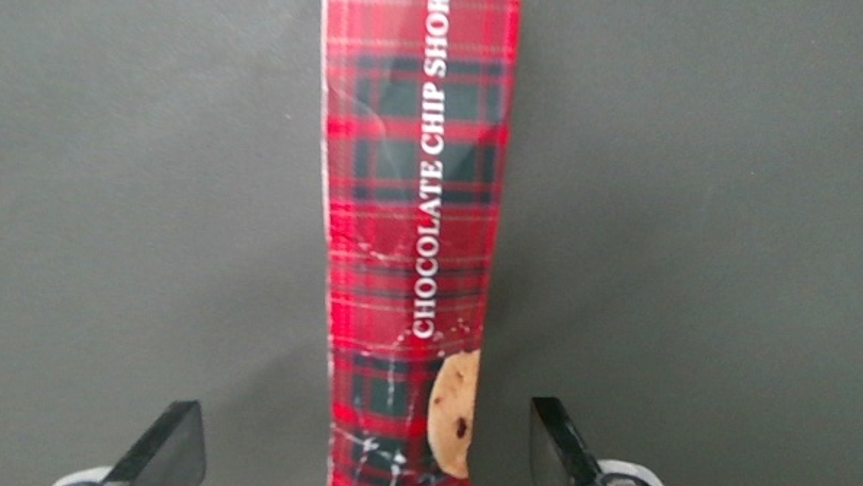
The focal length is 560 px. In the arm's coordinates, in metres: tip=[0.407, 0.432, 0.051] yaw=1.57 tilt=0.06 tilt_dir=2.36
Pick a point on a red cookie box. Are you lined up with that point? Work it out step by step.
Red cookie box: pixel (421, 228)
Spot straight below the gripper: (361, 401)
Error right in the picture ≈ 0.015 m
Error up in the picture ≈ 0.055 m
Picture right, in the arm's axes = (cos(yaw), sin(yaw)) = (cos(1.57), sin(1.57)) = (0.001, 1.000)
Picture up, in the arm's axes = (-sin(yaw), cos(yaw)) = (-1.000, 0.001)
Move = error right * picture right + error up * picture up = 0.015 * (0.001, 1.000) + 0.055 * (-1.000, 0.001) = (-0.055, 0.015) m
New position = tip + move = (0.407, 0.432) + (-0.055, 0.015) = (0.352, 0.447) m
Distance to move = sqrt((-0.055)^2 + 0.015^2) = 0.057 m
Lined up (within 0.02 m)? 0.057 >= 0.02, so no
